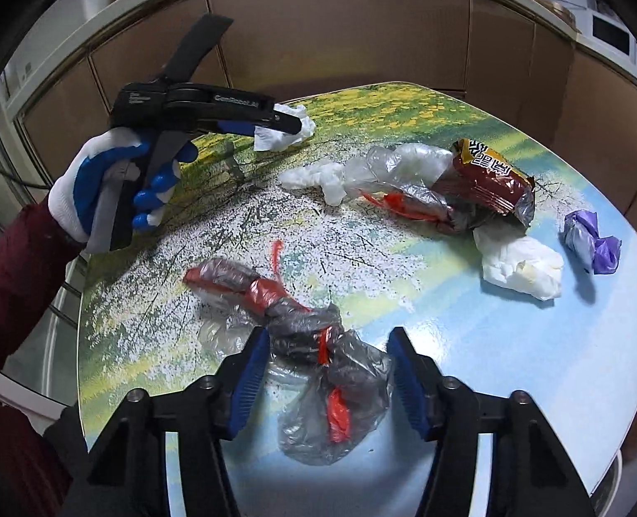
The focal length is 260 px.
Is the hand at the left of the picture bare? No, it is wearing a glove.
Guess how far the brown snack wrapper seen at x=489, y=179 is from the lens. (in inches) approx. 4.8 inches
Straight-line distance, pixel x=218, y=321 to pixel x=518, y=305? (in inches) approx. 7.4 inches
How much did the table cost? I can't tell what the table cost from a photo.
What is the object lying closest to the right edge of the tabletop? It is a crumpled purple and silvery wrapper.
